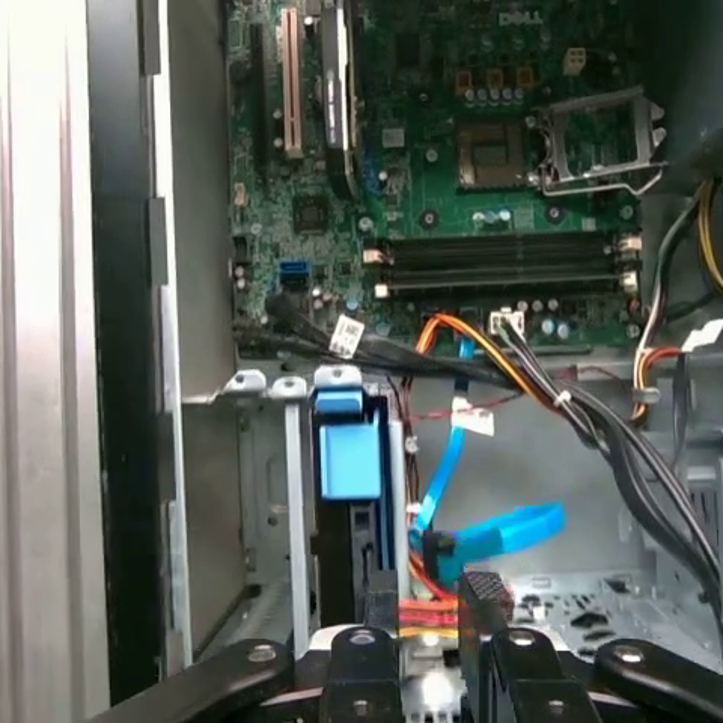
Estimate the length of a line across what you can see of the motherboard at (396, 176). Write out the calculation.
Real span ≈ 25.0 cm
Edge pixels: (231, 176), (658, 176)
Apparent span = 658 − 231 = 427 px
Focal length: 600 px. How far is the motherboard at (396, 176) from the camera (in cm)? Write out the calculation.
Distance = focal length × real span ÷ apparent span = 600 × 25.0 ÷ 427 = 35.1 cm
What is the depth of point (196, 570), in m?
0.28
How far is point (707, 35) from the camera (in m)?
0.28
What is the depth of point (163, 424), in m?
0.21
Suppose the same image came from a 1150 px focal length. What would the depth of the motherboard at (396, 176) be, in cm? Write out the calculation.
Distance = focal length × real span ÷ apparent span = 1150 × 25.0 ÷ 427 = 67.3 cm
